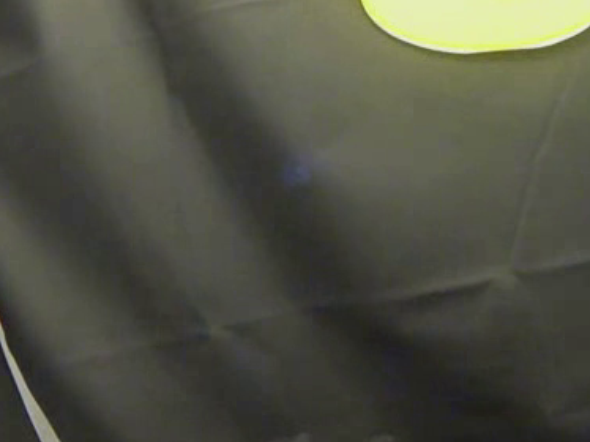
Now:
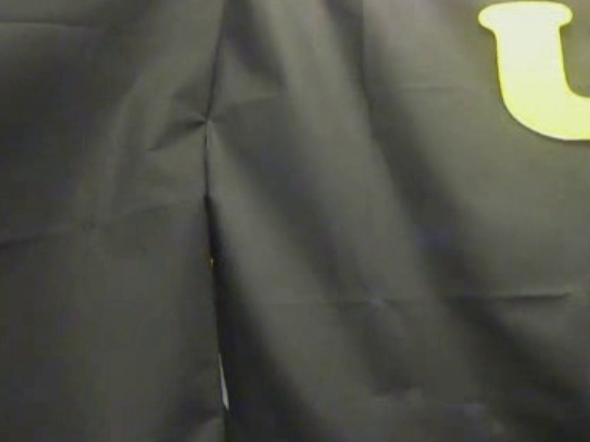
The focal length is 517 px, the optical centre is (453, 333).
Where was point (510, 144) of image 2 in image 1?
[379, 69]
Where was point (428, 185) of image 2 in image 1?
[258, 147]
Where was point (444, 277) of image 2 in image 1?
[304, 280]
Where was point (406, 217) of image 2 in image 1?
[233, 199]
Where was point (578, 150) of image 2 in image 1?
[483, 68]
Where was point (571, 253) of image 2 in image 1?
[486, 221]
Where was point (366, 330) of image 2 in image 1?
[214, 371]
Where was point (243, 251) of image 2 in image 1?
[26, 295]
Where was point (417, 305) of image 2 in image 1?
[274, 325]
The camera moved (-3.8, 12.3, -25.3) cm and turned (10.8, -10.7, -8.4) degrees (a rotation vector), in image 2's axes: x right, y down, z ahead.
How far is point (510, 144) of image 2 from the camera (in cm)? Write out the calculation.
In image 1: (379, 69)
Lens distortion: too large to triangulate
Depth ≈ 76.6 cm
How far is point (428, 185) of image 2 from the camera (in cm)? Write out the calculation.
In image 1: (258, 147)
Lens distortion: too large to triangulate
Depth ≈ 77.3 cm
